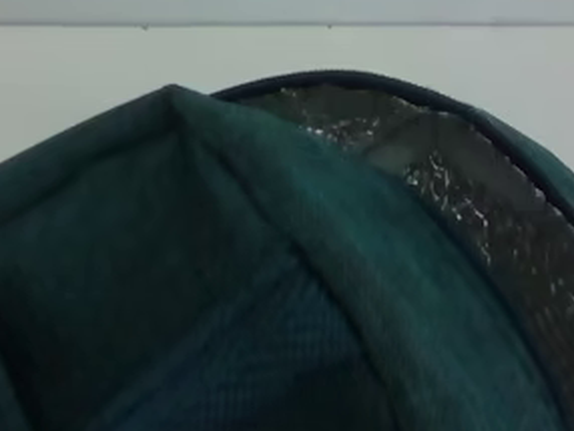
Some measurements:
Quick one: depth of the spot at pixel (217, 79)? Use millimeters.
576
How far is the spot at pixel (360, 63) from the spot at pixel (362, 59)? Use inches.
0.2
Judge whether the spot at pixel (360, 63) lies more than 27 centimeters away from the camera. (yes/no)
Yes.
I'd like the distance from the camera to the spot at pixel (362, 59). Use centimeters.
66.4
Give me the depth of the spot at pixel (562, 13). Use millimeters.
820
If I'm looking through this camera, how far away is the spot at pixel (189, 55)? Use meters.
0.574
